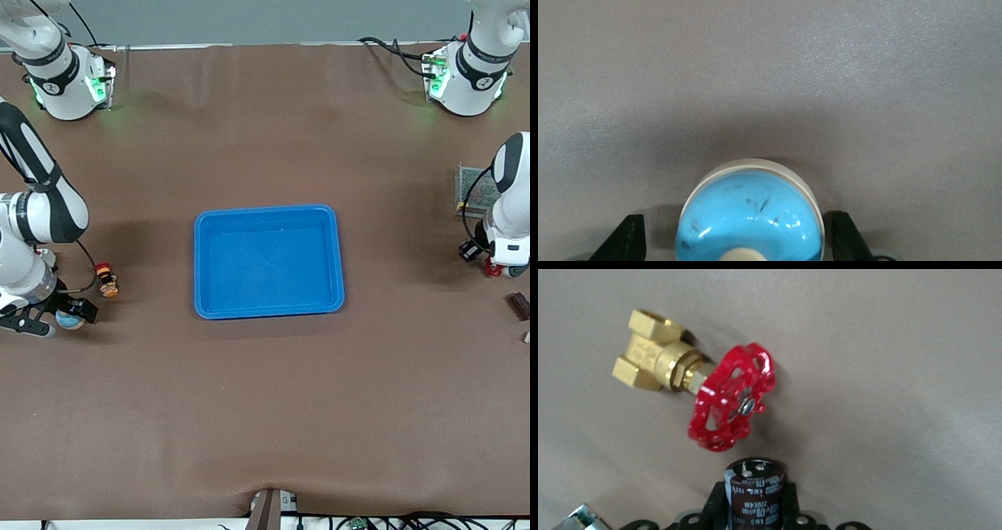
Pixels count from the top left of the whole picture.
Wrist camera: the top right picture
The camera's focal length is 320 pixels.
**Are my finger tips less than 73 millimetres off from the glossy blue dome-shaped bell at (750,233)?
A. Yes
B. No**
A

